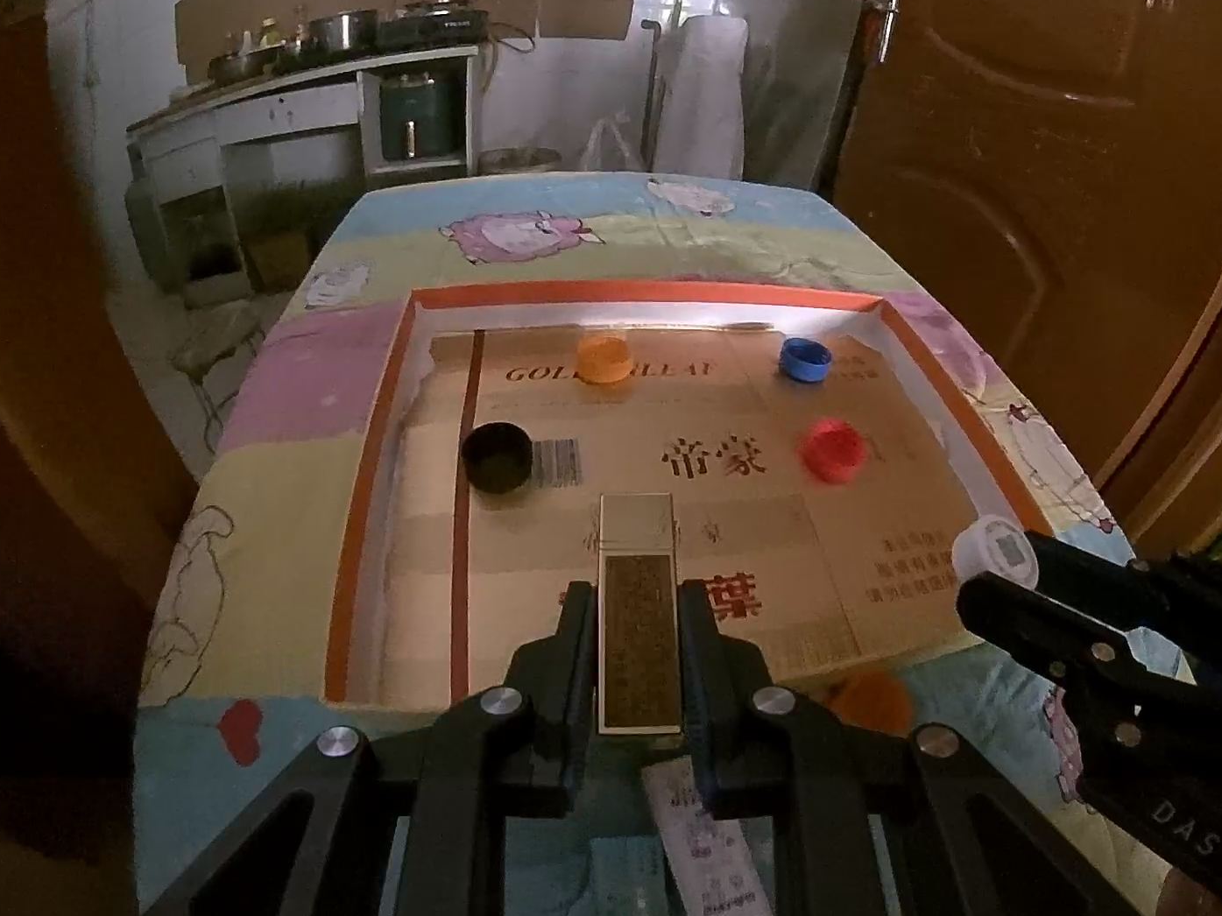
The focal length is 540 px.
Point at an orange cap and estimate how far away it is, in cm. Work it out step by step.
Position in the image: (604, 356)
Endpoints: (575, 359), (632, 359)
Size in pixels = 632 − 575 = 57 px
Real size ≈ 2.9 cm
Distance from the camera = focal length × real size / size in pixels = 540 × 2.9 / 57 = 27.5 cm
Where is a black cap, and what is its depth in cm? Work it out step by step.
Position in the image: (497, 457)
Endpoints: (497, 422), (497, 496)
Size in pixels = 496 − 422 = 74 px
Real size ≈ 3.2 cm
Distance from the camera = focal length × real size / size in pixels = 540 × 3.2 / 74 = 23.4 cm
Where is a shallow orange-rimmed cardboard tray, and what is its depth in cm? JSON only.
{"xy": [357, 512], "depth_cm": 17.9}
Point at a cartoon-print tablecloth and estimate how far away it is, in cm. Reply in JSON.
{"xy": [235, 547], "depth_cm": 18.3}
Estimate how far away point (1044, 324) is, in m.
0.538
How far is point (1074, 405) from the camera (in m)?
0.502
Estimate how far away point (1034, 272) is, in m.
0.543
